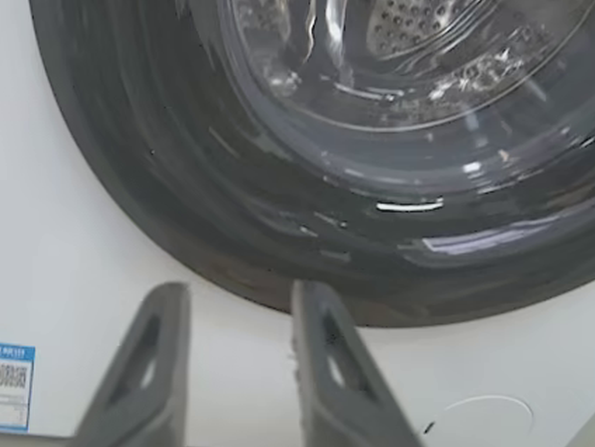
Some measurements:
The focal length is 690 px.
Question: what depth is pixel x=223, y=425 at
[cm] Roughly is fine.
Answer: ~60 cm.

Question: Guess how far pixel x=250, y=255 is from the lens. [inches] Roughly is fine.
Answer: ~19 in.

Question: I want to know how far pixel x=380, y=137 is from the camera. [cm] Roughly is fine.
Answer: ~49 cm.

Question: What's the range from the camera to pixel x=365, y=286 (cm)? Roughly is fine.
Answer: ~50 cm.

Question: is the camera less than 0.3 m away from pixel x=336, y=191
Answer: No.

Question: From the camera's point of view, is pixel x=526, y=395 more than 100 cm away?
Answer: No.

